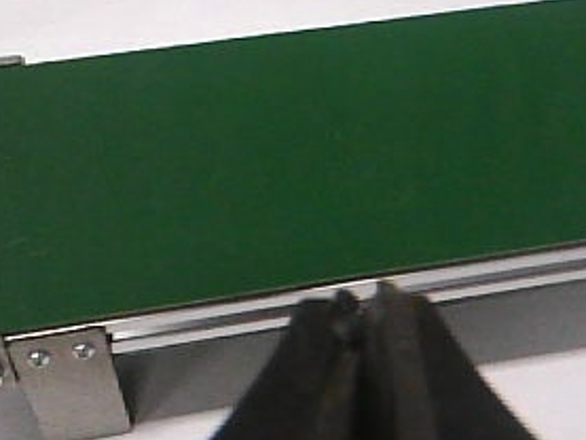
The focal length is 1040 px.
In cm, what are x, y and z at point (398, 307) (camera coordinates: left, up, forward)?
(-1.1, -0.9, 10.8)

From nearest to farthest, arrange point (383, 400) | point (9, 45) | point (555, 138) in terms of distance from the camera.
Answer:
point (383, 400)
point (555, 138)
point (9, 45)

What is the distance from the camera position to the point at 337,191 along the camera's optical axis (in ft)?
1.381

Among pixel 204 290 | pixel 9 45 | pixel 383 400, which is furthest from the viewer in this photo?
pixel 9 45

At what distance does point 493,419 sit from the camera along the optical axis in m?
0.084

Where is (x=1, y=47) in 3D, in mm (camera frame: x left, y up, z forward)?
(165, 99, 601)

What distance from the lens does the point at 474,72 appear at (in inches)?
18.34

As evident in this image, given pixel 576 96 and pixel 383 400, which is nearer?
pixel 383 400

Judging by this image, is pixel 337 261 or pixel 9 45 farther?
pixel 9 45

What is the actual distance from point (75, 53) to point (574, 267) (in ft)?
1.056

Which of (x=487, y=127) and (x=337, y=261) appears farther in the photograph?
(x=487, y=127)

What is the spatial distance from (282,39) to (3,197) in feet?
0.480

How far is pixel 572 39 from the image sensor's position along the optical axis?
0.478 m

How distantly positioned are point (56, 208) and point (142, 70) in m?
0.086

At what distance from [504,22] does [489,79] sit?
43 mm

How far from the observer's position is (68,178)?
43.3 centimetres

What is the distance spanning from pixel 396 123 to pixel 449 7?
19.2cm

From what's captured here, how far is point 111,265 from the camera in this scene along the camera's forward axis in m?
0.401

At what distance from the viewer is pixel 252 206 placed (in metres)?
0.418

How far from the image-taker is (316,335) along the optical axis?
10.2 cm

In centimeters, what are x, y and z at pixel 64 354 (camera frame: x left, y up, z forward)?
(8.2, -4.8, 39.0)

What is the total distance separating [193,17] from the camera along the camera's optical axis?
2.013 feet

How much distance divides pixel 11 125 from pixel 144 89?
5.8 centimetres
